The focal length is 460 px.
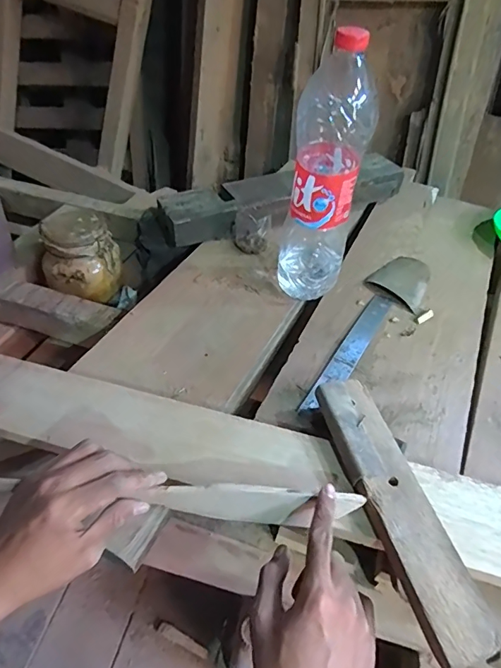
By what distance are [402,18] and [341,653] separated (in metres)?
1.030

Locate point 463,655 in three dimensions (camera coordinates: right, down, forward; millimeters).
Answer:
(145, 218, 310)

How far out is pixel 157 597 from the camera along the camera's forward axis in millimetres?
972

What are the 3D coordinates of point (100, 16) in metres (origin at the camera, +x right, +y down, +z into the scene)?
(-0.400, -0.846, 1.215)

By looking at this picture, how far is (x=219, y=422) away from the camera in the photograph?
0.455 metres

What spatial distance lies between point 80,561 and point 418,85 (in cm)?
100.9

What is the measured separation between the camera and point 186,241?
2.327 ft

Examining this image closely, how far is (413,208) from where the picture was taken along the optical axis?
835 millimetres

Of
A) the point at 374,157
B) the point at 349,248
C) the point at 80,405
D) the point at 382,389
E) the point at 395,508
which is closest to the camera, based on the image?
the point at 395,508

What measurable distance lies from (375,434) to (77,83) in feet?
4.462

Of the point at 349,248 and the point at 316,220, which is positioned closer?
the point at 316,220

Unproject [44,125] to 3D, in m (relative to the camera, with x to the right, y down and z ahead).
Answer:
(-0.609, -0.617, 1.348)

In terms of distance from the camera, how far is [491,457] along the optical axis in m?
0.466

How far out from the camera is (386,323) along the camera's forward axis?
60.7 centimetres

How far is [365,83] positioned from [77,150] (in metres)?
1.235

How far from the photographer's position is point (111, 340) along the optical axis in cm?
56.7

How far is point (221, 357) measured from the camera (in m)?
0.554

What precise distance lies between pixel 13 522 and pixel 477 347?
53.9 centimetres

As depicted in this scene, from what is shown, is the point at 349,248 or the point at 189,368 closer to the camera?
the point at 189,368

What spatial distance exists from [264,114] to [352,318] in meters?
0.631

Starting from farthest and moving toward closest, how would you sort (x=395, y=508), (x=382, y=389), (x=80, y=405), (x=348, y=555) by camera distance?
(x=348, y=555) → (x=382, y=389) → (x=80, y=405) → (x=395, y=508)

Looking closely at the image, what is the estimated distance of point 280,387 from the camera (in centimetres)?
52.3

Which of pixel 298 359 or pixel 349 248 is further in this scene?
pixel 349 248
